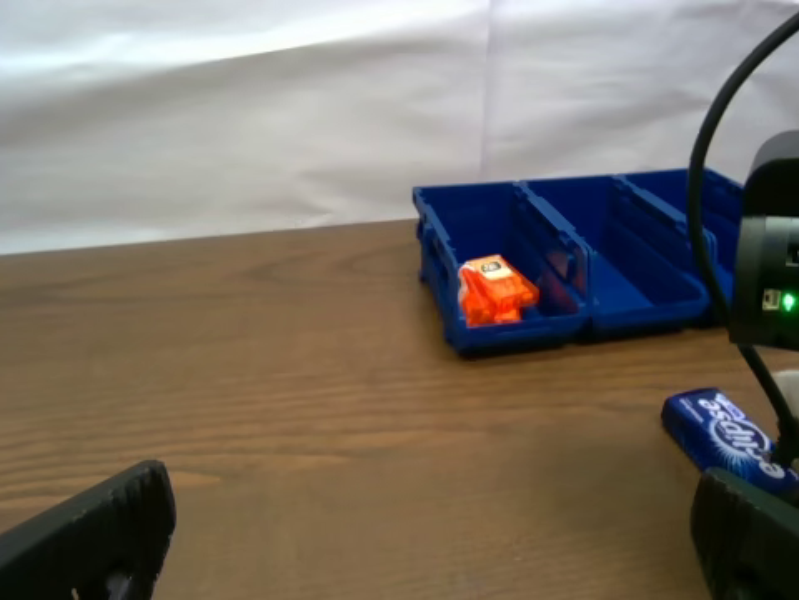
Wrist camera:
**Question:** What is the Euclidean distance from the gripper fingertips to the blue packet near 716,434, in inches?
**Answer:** 10.6in

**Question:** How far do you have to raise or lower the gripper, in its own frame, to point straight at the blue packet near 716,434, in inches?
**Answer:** Down: 5.1in

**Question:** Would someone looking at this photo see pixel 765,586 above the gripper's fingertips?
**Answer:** No

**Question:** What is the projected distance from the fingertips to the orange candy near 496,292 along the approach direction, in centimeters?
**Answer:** 30.1cm

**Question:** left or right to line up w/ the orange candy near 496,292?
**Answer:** Right

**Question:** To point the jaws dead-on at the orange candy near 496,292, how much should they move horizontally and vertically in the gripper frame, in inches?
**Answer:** Right: 1.5in; down: 4.0in

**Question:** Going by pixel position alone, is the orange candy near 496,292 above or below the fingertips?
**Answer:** Above

